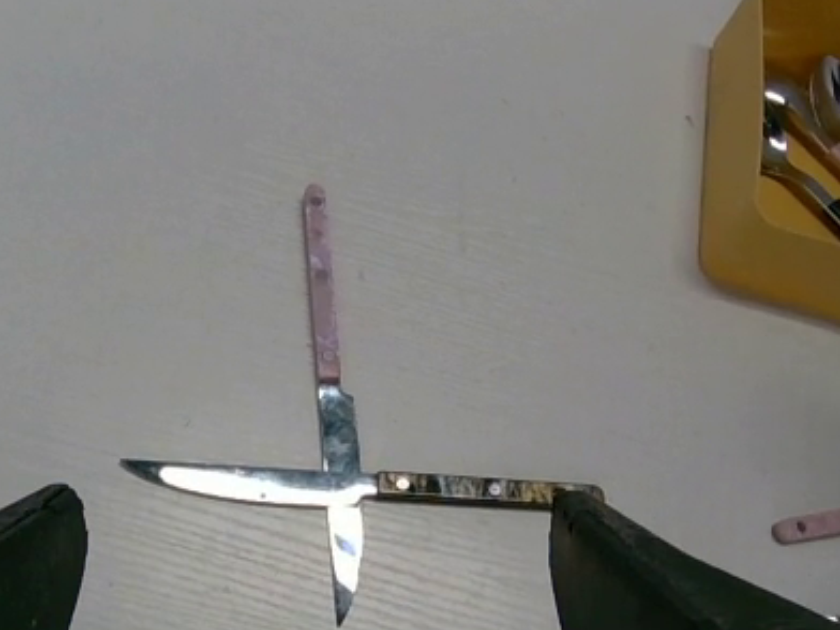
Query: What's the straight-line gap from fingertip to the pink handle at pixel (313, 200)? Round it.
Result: about 34 cm
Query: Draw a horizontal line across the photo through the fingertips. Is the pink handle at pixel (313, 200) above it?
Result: yes
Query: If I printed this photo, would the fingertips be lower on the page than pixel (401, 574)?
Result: no
